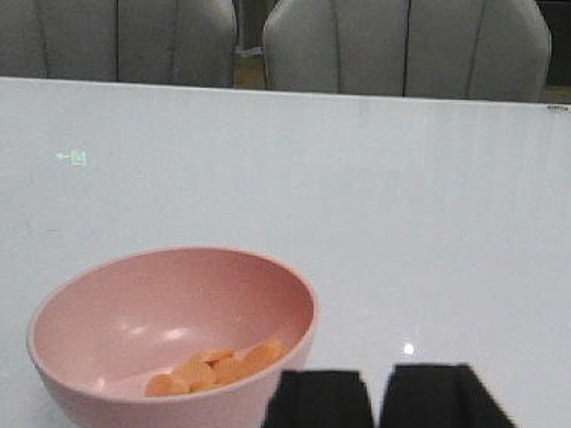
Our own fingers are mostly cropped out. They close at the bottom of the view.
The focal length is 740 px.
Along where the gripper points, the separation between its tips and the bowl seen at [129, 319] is 0.231 m.
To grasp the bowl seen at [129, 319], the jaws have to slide left.
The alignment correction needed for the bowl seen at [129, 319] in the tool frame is 0.119 m to the left and 0.106 m down.
